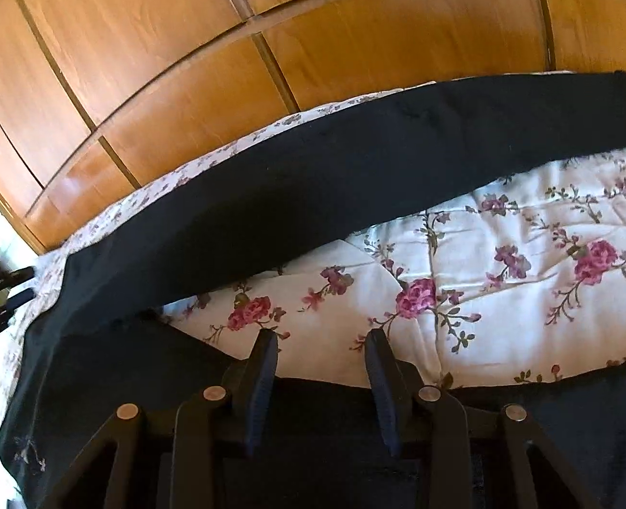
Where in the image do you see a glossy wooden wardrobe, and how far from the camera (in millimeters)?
(273, 19), 290 millimeters

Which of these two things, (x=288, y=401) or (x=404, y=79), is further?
(x=404, y=79)

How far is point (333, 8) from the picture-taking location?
0.888ft

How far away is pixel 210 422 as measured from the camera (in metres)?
0.064

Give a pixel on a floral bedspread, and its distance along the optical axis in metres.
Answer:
(539, 270), 0.104 metres

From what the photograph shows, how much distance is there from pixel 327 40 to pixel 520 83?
0.778 ft

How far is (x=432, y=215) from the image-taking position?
151mm

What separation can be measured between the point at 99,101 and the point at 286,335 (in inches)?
22.21

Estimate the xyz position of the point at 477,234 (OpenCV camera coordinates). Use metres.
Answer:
(0.082, -0.010, 0.131)

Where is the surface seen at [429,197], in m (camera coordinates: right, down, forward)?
(0.065, -0.032, 0.156)

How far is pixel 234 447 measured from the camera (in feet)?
0.205

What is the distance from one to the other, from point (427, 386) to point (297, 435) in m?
0.056

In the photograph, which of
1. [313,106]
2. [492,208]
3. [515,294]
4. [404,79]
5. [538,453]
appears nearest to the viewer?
[538,453]

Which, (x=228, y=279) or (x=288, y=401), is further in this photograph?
(x=228, y=279)

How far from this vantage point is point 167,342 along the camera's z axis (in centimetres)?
16.9

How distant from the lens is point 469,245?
129mm

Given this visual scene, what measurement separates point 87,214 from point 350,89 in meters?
0.732

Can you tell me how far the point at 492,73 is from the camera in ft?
0.940

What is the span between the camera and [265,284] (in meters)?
0.173
